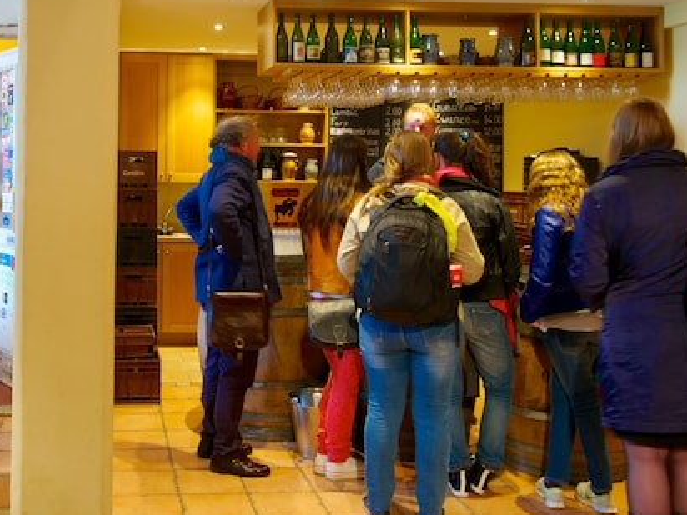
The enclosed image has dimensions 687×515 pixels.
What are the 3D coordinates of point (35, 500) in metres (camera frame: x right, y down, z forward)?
(-0.95, 0.75, 2.40)

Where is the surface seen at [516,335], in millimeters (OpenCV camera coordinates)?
(776, 368, 4123)

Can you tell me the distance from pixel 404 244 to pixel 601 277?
0.70 meters

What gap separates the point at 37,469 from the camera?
240cm

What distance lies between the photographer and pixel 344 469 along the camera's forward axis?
413 centimetres

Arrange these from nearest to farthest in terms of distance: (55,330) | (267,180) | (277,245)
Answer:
1. (55,330)
2. (277,245)
3. (267,180)

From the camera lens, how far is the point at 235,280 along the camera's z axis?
394 centimetres

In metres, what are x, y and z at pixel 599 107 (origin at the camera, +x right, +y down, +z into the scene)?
(2.08, -1.27, 7.50)

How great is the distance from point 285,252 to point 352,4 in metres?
1.96

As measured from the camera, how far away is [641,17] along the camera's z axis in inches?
241

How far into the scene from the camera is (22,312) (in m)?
2.36

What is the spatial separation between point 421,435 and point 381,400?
209 mm

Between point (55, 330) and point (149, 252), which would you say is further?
point (149, 252)

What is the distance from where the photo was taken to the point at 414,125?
413 cm

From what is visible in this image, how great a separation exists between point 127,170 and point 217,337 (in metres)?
1.99

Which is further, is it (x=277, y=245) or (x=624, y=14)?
(x=624, y=14)

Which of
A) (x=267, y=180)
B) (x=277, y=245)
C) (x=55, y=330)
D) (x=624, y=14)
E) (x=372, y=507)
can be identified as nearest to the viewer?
(x=55, y=330)

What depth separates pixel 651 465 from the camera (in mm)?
2990

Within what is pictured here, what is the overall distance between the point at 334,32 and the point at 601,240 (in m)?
3.31

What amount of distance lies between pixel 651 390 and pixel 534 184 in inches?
49.0

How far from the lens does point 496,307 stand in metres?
3.87

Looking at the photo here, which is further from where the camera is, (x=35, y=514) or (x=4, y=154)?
(x=4, y=154)

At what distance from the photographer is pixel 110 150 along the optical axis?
2.40m
